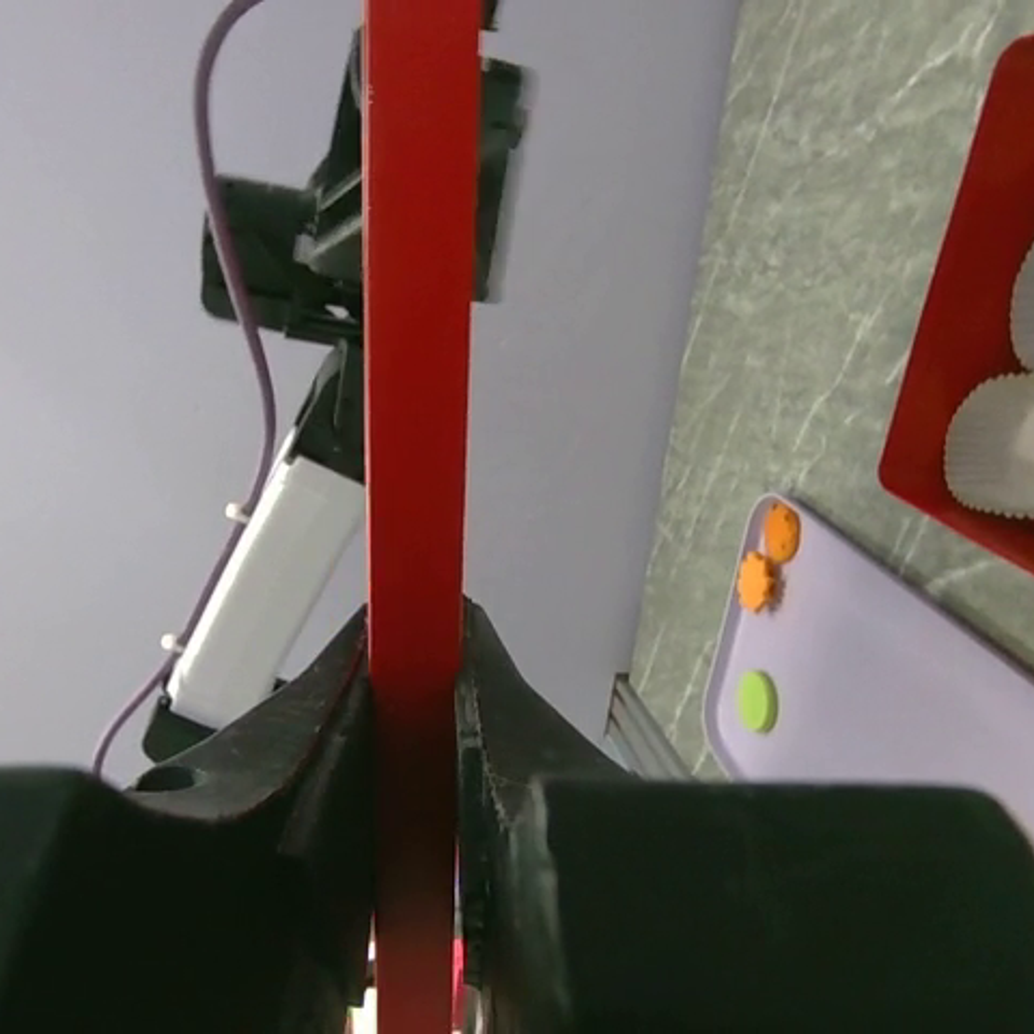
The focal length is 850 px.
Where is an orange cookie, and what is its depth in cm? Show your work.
Location: (785, 522)
Endpoints: (781, 505), (781, 563)
Size in the image = 563 - 505 = 58 px
Actual size ≈ 4.1 cm
Distance from the camera = focal length × actual size / size in the image = 850 × 4.1 / 58 = 60.1 cm
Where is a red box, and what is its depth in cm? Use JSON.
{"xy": [1009, 199], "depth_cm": 36.8}
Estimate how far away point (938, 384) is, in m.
0.400
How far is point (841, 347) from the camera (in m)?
0.556
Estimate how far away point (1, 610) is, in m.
0.812
